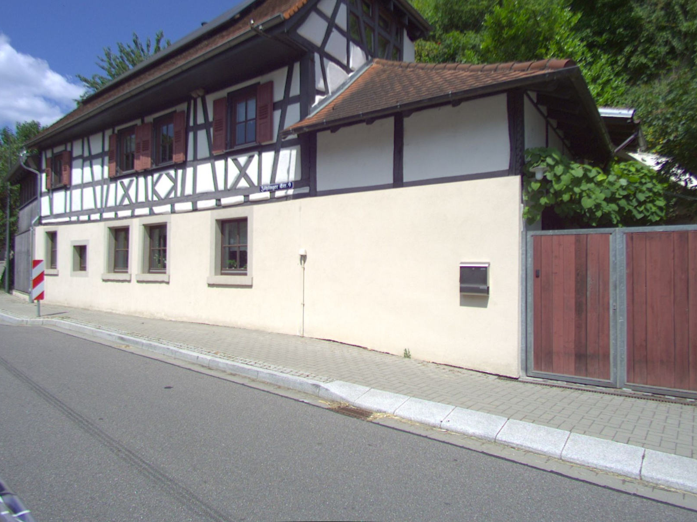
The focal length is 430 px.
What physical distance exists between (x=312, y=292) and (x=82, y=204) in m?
9.18

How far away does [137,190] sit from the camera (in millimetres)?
11118

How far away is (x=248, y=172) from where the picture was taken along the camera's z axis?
8855 mm

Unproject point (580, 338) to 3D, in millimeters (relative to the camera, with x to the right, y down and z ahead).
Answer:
(2876, 934, 5544)

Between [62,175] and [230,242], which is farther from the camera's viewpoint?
[62,175]

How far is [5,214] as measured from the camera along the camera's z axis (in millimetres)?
20596

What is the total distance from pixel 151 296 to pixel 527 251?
8.44 metres

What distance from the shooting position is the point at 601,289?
5.43 m

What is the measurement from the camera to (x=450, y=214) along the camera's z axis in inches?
250

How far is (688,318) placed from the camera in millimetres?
4990

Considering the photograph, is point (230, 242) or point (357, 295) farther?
point (230, 242)

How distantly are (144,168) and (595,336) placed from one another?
1033 centimetres

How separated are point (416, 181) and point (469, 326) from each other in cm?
228

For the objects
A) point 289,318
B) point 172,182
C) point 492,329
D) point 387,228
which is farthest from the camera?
point 172,182

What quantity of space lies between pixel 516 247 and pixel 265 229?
15.1ft

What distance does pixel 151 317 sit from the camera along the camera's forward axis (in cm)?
1023

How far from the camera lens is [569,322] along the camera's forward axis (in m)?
5.62

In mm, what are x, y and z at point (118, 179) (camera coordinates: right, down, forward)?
(-6293, -2174, 11617)

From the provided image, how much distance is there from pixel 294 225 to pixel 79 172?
29.4 feet

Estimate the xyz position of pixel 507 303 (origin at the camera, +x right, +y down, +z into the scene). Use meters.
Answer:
(2.11, 0.55, 5.88)

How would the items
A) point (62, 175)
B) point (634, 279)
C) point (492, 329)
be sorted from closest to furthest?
point (634, 279) → point (492, 329) → point (62, 175)

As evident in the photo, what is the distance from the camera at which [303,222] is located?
7883 mm
